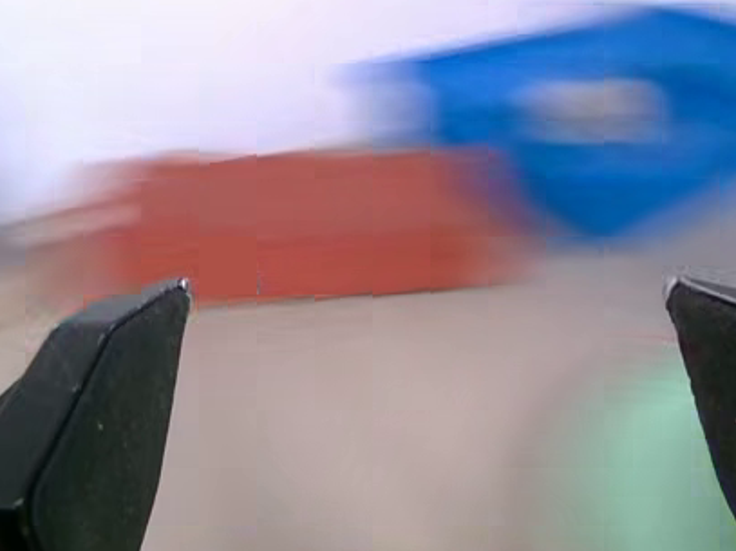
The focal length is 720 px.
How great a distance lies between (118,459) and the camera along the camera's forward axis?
76 millimetres

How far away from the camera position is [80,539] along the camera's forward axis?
0.220 ft

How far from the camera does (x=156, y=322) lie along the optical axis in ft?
0.298

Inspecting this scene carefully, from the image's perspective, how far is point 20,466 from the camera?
62 mm

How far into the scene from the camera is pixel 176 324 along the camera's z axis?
0.328 ft

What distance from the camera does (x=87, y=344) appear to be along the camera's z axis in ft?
0.245

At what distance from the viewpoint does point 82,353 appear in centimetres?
7.4

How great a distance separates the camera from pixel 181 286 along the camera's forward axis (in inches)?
4.04

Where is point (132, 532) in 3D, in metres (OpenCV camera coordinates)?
(-0.026, 0.029, 0.080)

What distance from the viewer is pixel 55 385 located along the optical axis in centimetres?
6.9
